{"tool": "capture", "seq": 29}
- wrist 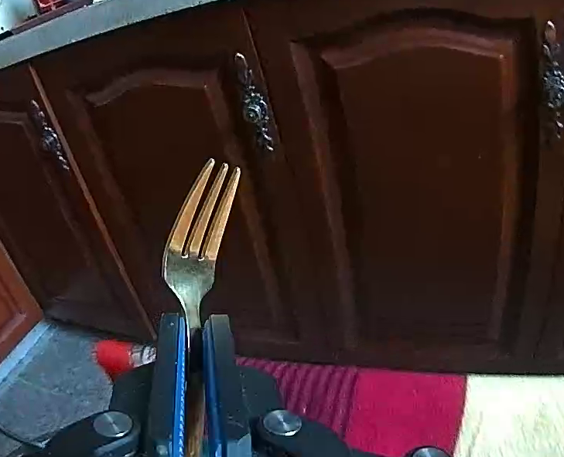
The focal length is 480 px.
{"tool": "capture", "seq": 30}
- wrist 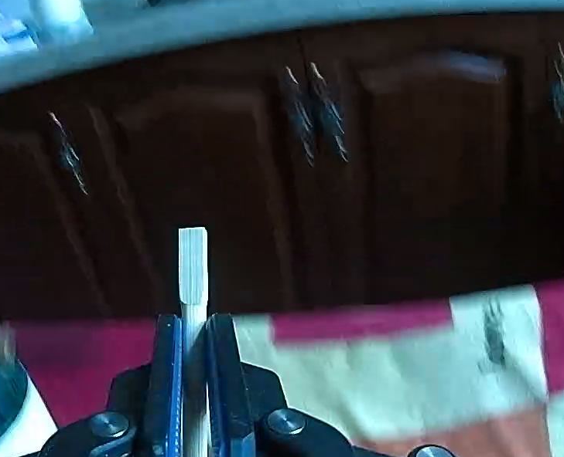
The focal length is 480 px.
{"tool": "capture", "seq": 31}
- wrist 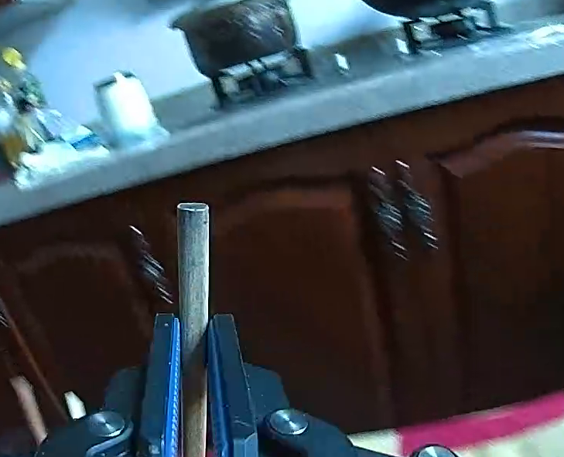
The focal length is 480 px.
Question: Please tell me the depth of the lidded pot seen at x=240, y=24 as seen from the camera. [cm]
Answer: 78.3 cm.

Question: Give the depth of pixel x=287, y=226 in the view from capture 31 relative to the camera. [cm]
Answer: 74.3 cm.

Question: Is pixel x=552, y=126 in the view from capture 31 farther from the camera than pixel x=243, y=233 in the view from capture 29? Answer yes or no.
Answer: No.

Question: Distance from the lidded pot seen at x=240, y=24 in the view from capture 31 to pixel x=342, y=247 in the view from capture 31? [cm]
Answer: 41.8 cm.

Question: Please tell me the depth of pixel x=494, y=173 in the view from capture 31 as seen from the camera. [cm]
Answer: 67.5 cm.

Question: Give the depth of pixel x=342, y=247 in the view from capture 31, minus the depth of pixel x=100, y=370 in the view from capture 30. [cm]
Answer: 32.8 cm.

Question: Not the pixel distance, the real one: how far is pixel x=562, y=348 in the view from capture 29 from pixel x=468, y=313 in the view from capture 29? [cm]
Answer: 20.7 cm.

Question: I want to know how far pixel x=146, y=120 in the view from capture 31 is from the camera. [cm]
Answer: 88.5 cm.

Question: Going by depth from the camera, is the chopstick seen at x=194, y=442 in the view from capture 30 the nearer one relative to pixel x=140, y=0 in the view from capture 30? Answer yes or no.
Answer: Yes.

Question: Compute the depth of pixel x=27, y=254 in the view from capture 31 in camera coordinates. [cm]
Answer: 81.9 cm.

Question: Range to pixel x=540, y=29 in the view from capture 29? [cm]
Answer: 46.4 cm.

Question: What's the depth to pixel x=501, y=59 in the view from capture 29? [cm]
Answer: 50.4 cm.

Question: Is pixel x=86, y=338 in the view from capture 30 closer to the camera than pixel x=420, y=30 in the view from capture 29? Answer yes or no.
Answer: Yes.

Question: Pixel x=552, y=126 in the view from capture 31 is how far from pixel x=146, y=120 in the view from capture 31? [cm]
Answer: 73.0 cm.

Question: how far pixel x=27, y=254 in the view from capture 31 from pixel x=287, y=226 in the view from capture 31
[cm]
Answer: 49.8 cm.

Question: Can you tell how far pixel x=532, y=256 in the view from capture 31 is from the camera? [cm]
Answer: 72.0 cm.

